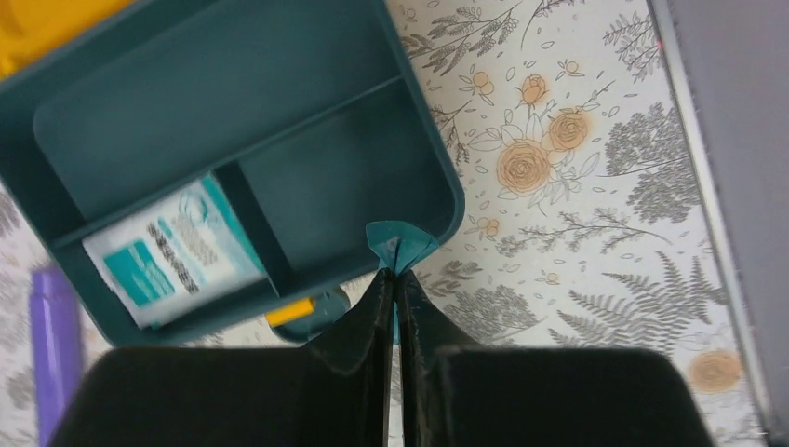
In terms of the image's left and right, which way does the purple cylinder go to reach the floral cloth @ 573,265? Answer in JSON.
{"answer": "right"}
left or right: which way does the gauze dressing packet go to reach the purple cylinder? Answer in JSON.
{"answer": "left"}
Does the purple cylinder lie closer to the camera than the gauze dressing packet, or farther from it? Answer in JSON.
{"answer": "farther"}
